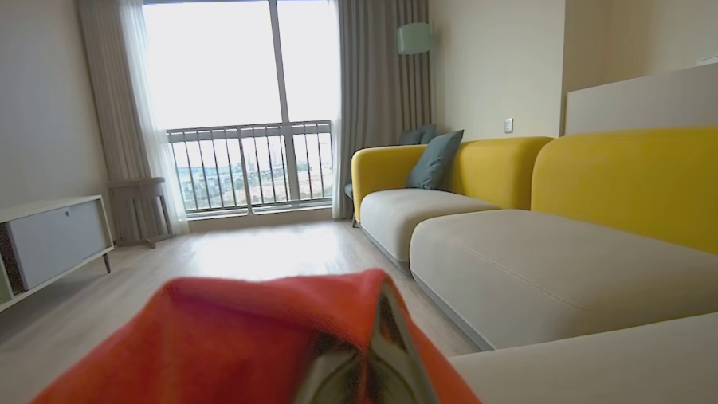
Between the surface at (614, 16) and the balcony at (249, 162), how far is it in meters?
About 3.15 m
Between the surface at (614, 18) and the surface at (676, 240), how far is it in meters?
About 1.58 m
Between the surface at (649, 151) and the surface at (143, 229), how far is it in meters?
About 3.49 m
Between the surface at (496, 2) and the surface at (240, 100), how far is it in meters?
About 2.43 m
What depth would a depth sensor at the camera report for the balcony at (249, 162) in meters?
About 4.01 m
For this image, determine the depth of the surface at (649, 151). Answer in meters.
About 1.22 m
